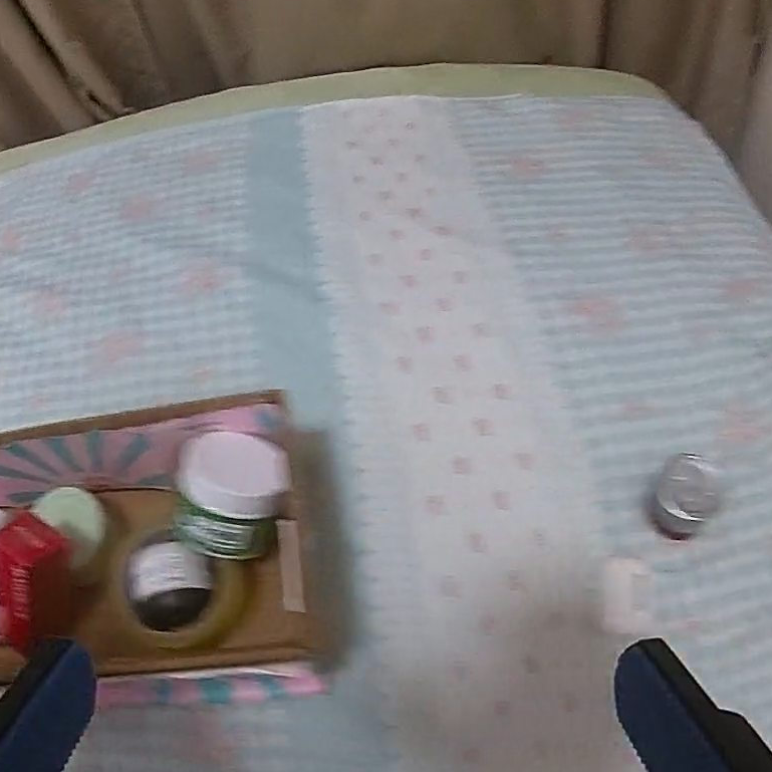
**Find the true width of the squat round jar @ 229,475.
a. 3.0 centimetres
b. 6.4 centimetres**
b

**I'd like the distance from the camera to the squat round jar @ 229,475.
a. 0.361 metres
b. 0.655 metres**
a

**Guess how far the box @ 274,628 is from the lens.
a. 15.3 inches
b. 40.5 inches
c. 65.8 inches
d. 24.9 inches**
a

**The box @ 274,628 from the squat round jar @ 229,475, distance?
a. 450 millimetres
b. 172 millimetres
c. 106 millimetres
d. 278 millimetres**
c

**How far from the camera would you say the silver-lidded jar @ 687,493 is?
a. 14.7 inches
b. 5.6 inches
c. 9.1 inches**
a

